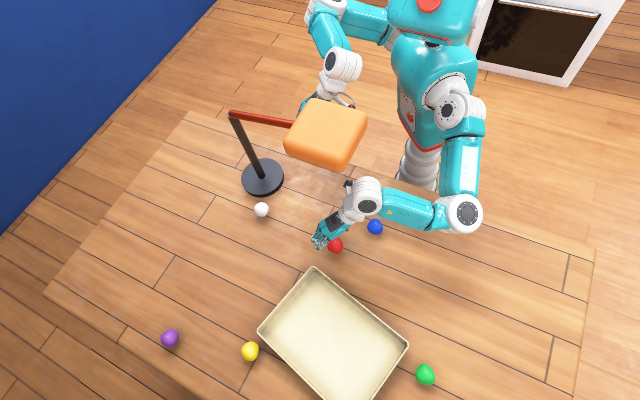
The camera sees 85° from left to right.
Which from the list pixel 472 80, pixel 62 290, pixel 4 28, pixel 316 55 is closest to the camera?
pixel 472 80

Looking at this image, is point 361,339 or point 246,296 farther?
point 246,296

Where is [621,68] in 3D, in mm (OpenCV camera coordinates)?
(1833, -800, 2129)

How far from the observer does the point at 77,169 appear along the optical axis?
2259 millimetres

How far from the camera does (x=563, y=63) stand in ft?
6.468

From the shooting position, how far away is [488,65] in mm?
2200

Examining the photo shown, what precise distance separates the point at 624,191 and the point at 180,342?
211.8 cm

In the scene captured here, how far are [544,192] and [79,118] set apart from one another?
2.797 meters

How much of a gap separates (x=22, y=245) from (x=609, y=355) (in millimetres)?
3002

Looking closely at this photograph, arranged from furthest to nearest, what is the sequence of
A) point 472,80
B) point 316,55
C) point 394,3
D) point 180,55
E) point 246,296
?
point 180,55 > point 316,55 > point 246,296 > point 472,80 > point 394,3

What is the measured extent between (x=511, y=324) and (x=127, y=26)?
107.52 inches

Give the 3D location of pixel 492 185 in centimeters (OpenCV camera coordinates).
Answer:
(91.8, -7.7, 186.3)

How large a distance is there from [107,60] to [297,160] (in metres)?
1.995

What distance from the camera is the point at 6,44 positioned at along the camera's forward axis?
1.799 m

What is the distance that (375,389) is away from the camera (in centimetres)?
73.7

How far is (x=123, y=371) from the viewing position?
163.6cm

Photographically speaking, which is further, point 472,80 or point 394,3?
point 472,80

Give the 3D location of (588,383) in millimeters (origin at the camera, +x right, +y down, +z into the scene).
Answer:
(1077, 736, 1404)

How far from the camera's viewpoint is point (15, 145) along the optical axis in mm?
1991

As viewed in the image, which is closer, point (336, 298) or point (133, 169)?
point (336, 298)

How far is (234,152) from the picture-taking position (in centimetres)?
108.7

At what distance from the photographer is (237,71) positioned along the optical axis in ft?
8.272

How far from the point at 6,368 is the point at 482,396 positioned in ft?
7.052
